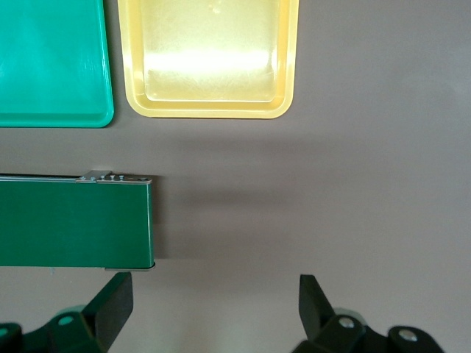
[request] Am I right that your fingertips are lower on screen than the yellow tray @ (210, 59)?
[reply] Yes.
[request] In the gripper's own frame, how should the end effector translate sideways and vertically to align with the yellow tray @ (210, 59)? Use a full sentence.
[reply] Aligning the claw with the yellow tray @ (210, 59) in the gripper's own frame takes 3.0 centimeters to the left and 21.7 centimeters up.
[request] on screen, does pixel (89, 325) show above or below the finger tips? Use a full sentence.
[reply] Pixel (89, 325) appears below the finger tips in the frame.
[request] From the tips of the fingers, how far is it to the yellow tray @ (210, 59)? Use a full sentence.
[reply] The yellow tray @ (210, 59) lies roughly 39.2 centimeters from the fingertips.
